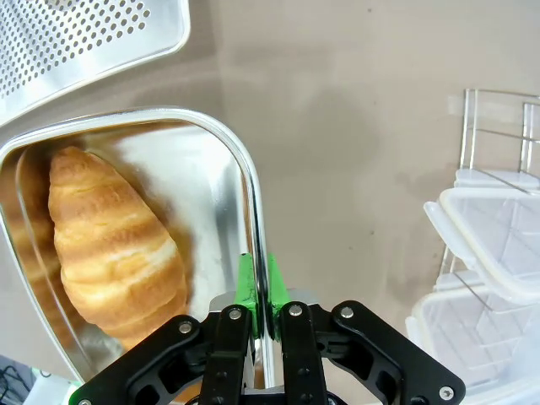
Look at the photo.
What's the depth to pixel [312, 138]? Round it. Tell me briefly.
Estimated at 0.27 meters.
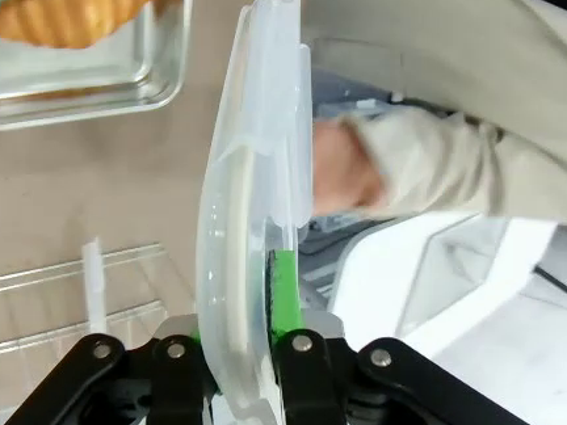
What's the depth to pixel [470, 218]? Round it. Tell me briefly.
Estimated at 1.03 meters.
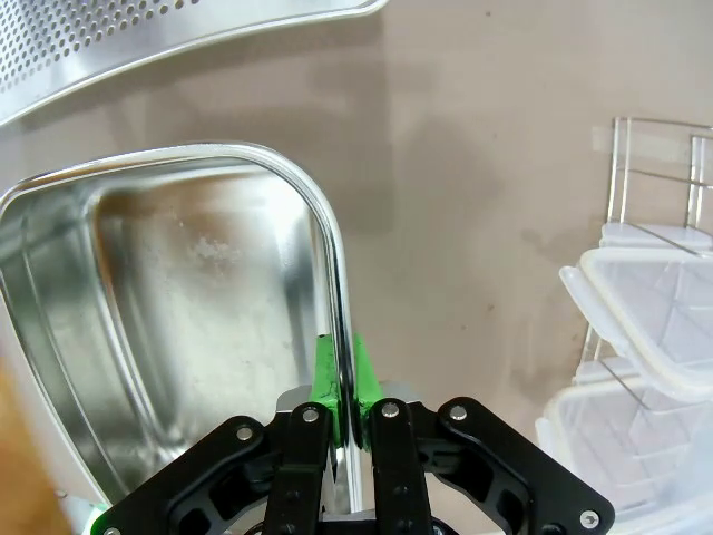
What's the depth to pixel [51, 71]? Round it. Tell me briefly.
Estimated at 0.25 meters.
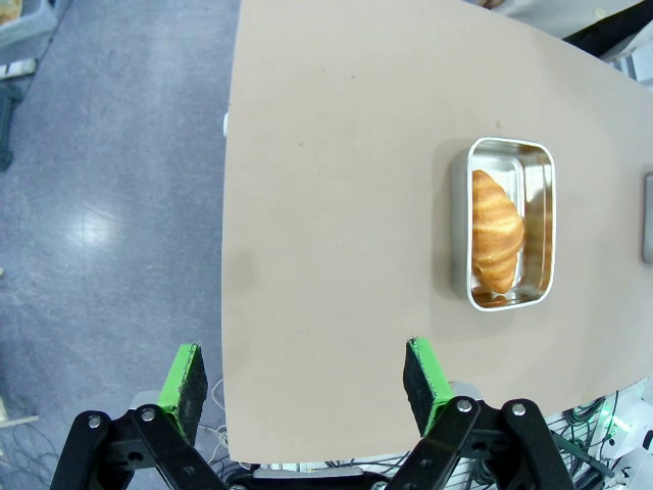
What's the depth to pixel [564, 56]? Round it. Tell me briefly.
Estimated at 0.41 meters.
